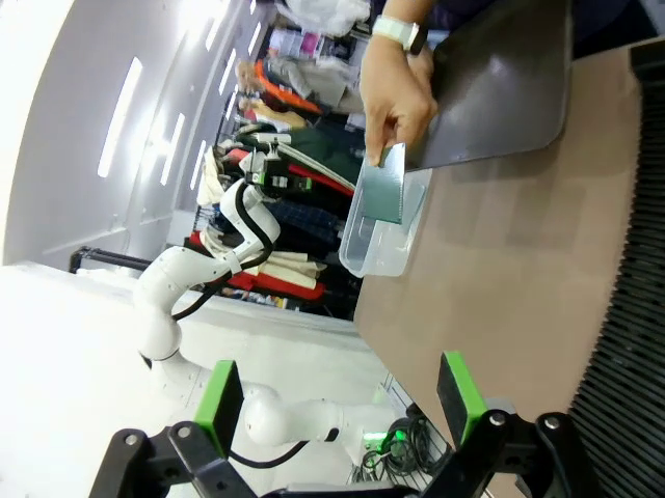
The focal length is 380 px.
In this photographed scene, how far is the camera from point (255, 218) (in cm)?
88.9

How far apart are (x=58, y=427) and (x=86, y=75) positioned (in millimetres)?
2335

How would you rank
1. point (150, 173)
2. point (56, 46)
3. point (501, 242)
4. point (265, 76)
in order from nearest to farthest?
1. point (501, 242)
2. point (56, 46)
3. point (265, 76)
4. point (150, 173)

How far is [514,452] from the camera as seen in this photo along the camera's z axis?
0.099 metres

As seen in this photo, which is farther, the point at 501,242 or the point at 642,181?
the point at 501,242

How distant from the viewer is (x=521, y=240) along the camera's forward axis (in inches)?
18.56

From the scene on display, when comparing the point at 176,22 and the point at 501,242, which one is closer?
the point at 501,242

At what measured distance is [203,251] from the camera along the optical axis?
195.1 centimetres

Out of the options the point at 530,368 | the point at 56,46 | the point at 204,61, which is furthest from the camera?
the point at 204,61

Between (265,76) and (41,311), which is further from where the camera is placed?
(265,76)

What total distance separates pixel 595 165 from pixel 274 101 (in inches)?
135.81

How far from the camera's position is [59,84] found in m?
1.678

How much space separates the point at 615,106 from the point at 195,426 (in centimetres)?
49.4

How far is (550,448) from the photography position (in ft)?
0.296

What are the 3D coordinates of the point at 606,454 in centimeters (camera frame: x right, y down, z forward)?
(24.9, 18.1, 24.1)

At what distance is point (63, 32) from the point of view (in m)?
1.489

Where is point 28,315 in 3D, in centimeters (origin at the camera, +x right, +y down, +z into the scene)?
(-171.5, 33.0, 159.3)

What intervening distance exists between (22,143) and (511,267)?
2302 mm

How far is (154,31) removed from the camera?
2855mm

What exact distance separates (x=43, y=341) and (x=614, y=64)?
8.139ft

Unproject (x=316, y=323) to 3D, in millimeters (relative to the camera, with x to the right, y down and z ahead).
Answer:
(-104, 406, 2288)

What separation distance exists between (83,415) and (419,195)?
7.151 feet

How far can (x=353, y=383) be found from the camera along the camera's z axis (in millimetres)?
2029
